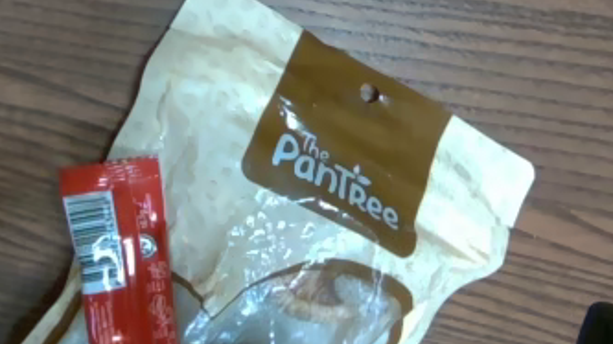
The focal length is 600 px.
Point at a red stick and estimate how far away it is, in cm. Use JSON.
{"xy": [124, 319], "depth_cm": 19.3}
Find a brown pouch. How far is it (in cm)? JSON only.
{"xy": [348, 179], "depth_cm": 21.0}
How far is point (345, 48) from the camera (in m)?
0.232
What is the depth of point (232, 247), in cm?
20.4
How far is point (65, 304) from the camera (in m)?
0.204
